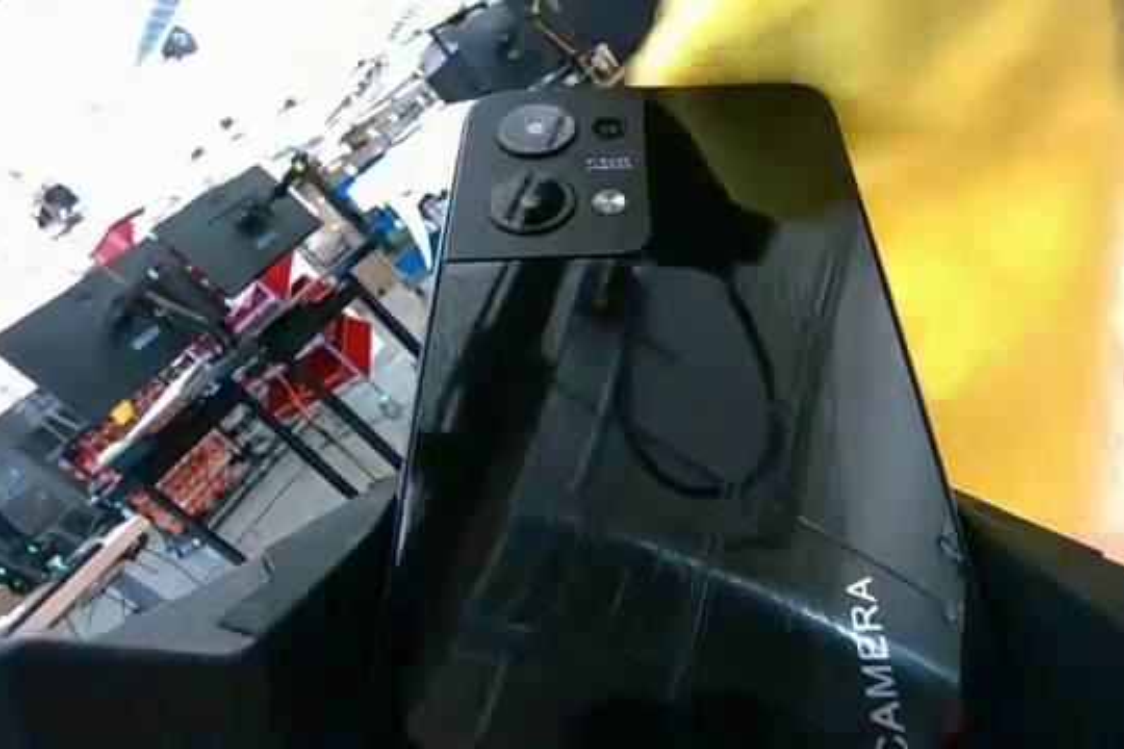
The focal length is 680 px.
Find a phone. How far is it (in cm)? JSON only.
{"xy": [677, 579], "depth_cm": 8.6}
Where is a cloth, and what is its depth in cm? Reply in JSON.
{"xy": [1000, 298], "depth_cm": 14.9}
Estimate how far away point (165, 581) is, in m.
2.677
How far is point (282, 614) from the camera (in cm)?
6.3
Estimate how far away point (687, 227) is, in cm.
11.6
